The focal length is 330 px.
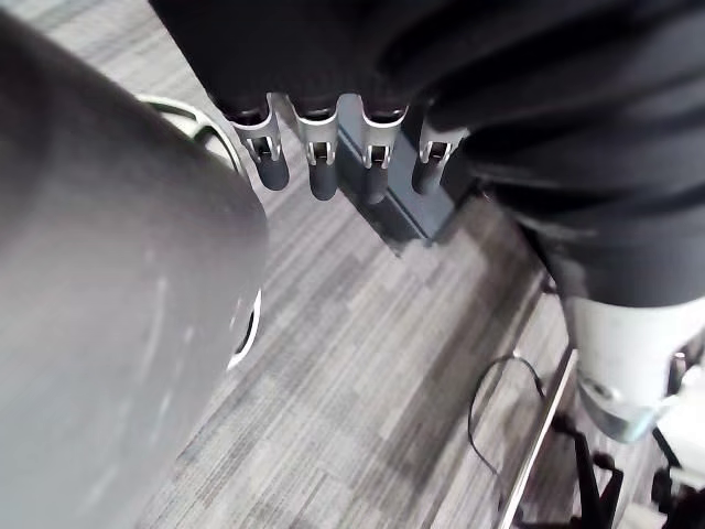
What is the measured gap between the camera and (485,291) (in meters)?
0.928

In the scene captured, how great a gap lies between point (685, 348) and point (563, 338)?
45.17 inches

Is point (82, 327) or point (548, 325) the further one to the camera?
point (548, 325)

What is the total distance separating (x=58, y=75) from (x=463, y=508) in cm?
105.6

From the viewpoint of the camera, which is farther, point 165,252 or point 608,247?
point 165,252

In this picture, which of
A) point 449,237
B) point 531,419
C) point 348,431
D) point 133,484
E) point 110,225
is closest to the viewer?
point 110,225

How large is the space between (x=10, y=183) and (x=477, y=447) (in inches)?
40.15

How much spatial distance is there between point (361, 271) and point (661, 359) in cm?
66.1

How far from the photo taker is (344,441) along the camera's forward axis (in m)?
0.705

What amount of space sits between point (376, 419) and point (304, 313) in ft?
0.957

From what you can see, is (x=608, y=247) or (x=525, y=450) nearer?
(x=608, y=247)

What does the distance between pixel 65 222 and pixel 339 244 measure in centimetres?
65.4

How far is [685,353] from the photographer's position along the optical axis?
0.323 feet

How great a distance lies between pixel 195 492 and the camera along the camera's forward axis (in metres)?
0.565

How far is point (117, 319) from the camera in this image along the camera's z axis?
89 mm

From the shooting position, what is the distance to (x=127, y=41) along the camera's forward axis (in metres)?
0.553

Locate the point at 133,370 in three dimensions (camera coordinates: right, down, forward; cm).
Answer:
(-6.6, 2.8, 9.7)

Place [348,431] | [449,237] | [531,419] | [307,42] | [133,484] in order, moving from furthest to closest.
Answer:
[531,419]
[449,237]
[348,431]
[133,484]
[307,42]

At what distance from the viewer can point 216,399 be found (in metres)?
0.589

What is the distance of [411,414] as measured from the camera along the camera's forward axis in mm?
791

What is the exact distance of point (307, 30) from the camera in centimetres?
6.4

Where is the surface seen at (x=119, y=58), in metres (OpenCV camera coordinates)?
(-0.398, -0.351, 0.547)

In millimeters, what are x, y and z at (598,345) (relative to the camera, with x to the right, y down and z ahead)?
(69, 21, 98)
